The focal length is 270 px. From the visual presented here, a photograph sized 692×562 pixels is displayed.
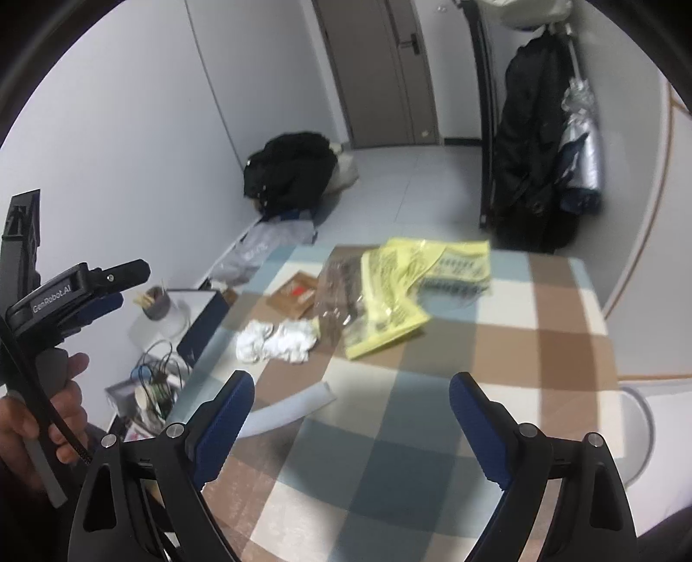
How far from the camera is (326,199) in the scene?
151.0cm

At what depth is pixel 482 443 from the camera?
71mm

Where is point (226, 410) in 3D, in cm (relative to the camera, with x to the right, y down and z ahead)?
(-4.3, 3.8, 7.8)

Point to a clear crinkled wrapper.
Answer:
(337, 294)

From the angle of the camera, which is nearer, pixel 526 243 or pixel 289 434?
pixel 289 434

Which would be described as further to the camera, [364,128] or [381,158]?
[364,128]

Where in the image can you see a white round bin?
[636,432]

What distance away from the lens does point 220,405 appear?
3.05 inches

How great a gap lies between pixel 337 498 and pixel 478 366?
6.04 inches

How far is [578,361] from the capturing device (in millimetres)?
171

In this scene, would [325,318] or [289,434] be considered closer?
[289,434]

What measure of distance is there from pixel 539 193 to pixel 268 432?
19.38 inches

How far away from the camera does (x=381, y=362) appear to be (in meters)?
0.23

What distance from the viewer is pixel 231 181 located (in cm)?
111.8

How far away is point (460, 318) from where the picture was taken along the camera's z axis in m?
0.24

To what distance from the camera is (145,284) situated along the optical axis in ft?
2.54

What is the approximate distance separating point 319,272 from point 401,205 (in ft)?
3.53

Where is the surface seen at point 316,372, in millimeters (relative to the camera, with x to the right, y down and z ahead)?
(-33, 66, 235)

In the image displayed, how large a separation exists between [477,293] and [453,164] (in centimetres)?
172.9
